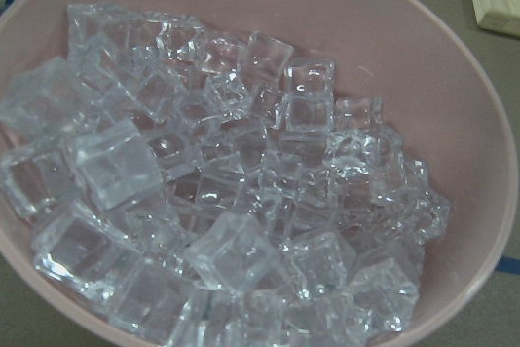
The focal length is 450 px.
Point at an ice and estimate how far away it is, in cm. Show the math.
Position in the image: (31, 173)
Edges: (4, 194), (65, 163)
Apparent size = sqrt((65 - 4)**2 + (194 - 163)**2) = 68 px
True size ~ 2.3 cm
Depth = focal length * true size / apparent size = 450 * 2.3 / 68 = 15.2 cm
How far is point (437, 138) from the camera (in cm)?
22.0
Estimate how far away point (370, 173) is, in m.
0.213
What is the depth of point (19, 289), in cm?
21.4
